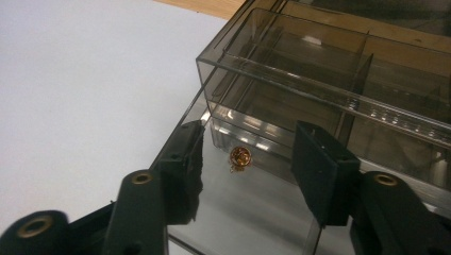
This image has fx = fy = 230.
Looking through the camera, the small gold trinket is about 11.9 cm away.
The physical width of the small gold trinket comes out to 1.0 cm.
